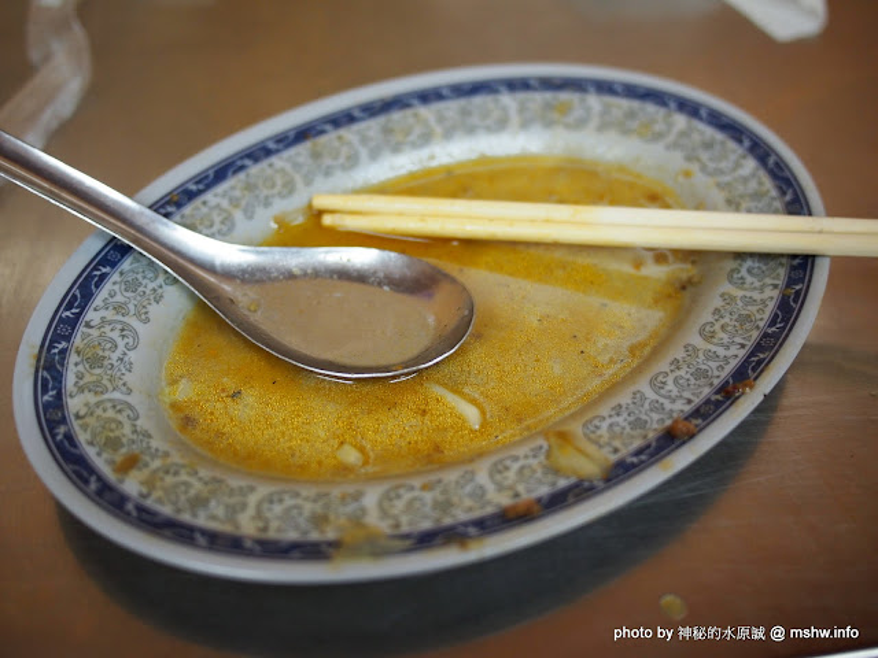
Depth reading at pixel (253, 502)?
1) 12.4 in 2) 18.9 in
1) 12.4 in
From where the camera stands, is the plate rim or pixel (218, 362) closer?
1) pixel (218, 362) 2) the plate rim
2) the plate rim
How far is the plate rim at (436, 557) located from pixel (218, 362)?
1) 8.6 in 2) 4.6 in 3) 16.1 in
2) 4.6 in
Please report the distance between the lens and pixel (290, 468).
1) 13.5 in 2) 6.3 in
1) 13.5 in
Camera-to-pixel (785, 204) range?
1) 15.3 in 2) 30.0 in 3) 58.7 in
1) 15.3 in
